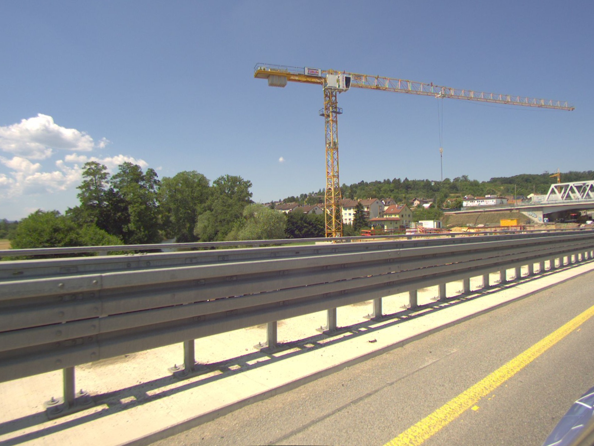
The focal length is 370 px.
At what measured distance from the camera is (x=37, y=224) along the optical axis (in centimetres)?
3303

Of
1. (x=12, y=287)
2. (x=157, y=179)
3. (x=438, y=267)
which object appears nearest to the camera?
(x=438, y=267)

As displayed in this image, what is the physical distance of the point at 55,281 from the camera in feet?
92.5

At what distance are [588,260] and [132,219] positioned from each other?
64.3 meters

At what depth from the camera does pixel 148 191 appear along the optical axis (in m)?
67.0

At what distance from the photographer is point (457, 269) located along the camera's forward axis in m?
6.72

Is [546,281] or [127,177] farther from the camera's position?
[127,177]

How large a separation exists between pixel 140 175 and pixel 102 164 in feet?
21.9

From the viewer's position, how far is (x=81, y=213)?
6104cm

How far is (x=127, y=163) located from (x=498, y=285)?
71.2m

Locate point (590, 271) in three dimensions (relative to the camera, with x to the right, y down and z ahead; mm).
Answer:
(8704, 1375, 11083)

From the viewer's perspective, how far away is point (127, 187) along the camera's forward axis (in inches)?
2515

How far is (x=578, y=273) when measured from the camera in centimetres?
1023

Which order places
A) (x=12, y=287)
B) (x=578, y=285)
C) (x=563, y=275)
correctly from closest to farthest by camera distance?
(x=578, y=285) < (x=563, y=275) < (x=12, y=287)

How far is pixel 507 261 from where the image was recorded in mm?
8296

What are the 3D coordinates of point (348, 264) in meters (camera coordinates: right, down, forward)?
(0.66, 0.51, 4.73)

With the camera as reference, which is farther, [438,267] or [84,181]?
[84,181]

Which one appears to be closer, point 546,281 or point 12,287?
point 546,281

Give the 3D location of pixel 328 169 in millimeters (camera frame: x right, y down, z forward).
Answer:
(5327, -8670, 62286)

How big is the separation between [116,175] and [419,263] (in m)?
70.4

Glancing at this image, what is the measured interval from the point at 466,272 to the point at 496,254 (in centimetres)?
148

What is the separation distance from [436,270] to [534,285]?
3.54 meters

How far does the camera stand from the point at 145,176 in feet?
239
